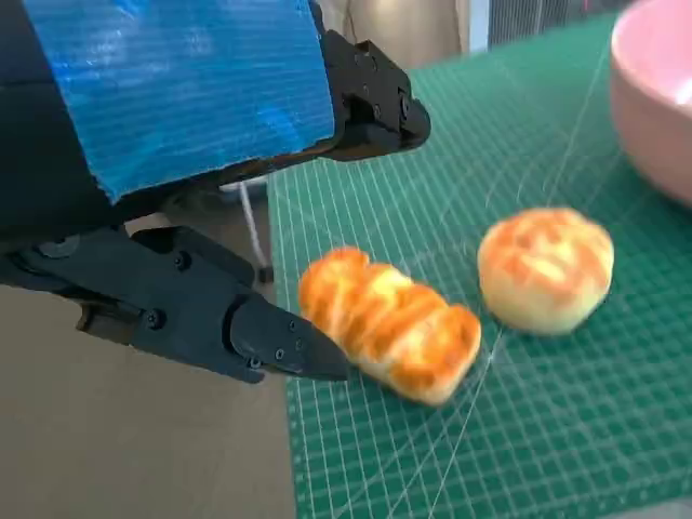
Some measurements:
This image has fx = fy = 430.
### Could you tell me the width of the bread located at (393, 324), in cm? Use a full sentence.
A gripper closing on the bread located at (393, 324) needs an opening of about 5.5 cm.

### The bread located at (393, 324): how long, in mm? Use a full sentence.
At full length, the bread located at (393, 324) measures close to 106 mm.

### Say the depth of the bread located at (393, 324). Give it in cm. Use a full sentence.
Along the camera's viewing axis, the bread located at (393, 324) is 21.8 cm out.

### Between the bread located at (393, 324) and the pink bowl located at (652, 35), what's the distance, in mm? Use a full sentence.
distance from the bread located at (393, 324) to the pink bowl located at (652, 35) is roughly 290 mm

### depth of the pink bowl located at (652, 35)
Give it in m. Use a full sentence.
From where the picture was taken, the pink bowl located at (652, 35) is about 0.303 m away.

